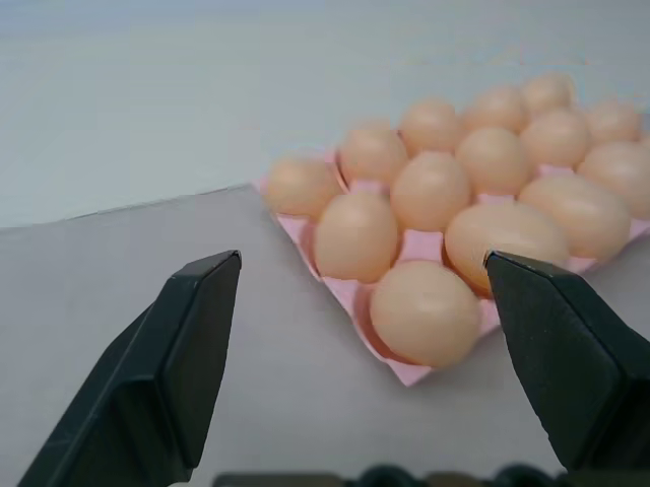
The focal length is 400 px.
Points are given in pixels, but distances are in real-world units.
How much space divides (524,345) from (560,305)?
16 mm

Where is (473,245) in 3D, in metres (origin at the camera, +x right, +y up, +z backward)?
(0.064, 0.000, -0.172)

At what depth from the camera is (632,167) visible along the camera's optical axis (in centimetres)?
20.1

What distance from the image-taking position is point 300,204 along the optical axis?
0.684ft

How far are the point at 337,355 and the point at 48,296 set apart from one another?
0.503 feet

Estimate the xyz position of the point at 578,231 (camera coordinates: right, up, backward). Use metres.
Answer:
(0.116, 0.006, -0.181)

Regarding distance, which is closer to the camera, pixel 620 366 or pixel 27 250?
pixel 620 366

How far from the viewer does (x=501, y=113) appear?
9.87 inches

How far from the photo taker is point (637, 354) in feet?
0.202

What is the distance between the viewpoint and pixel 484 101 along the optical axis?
258 mm

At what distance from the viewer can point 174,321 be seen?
0.223ft

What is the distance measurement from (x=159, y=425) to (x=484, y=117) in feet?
0.840

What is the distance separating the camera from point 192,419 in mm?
70

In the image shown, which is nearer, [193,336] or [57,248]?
[193,336]

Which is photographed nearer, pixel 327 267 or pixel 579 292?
pixel 579 292

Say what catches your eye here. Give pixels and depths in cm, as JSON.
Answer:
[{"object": "corner egg", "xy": [426, 311], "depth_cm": 15.0}]

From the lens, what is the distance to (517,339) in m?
0.089
